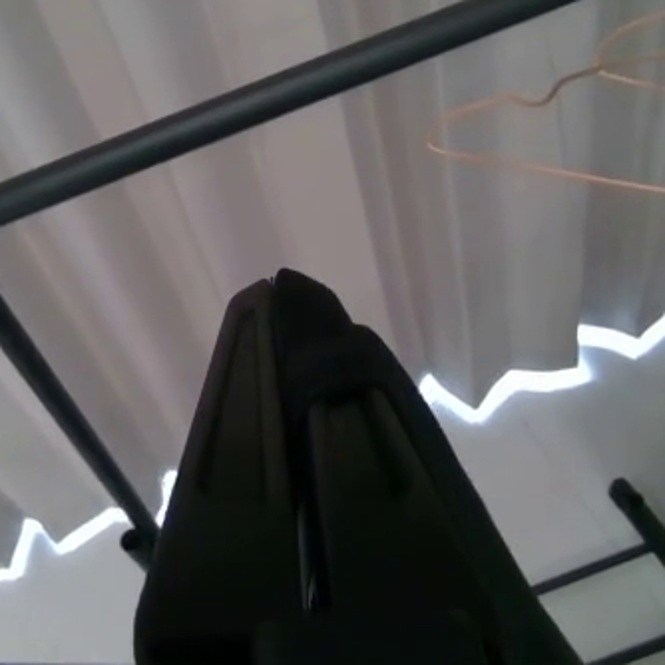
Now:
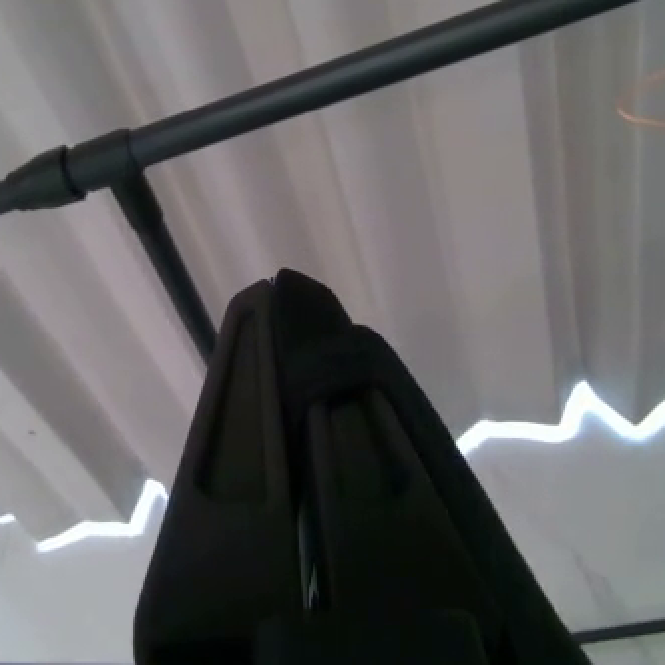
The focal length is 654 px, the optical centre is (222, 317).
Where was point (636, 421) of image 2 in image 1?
[475, 404]
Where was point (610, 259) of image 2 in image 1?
[440, 265]
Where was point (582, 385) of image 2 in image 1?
[428, 377]
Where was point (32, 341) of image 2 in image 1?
out of view
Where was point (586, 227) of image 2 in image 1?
[416, 238]
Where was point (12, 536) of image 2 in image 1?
out of view
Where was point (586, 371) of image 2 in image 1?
[429, 365]
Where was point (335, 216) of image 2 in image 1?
[186, 244]
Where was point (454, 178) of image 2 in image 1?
[295, 201]
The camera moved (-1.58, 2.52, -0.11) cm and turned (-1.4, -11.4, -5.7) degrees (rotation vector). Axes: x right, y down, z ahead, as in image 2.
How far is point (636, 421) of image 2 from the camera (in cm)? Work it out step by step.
Same point in image 1: (475, 404)
Lens distortion: small
With the camera's turn undone = (475, 404) rotated by (1.4, 11.4, 5.7) degrees = (627, 430)
Shift in x = 627 - 636 = -9 px, too small to triangulate
Depth ~ 132.8 cm
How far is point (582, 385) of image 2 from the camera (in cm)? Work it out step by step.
Same point in image 1: (428, 377)
Lens distortion: small
With the camera's turn undone = (428, 377) rotated by (1.4, 11.4, 5.7) degrees = (575, 394)
Shift in y = 394 - 385 = 9 px, too small to triangulate
Depth ~ 135.8 cm
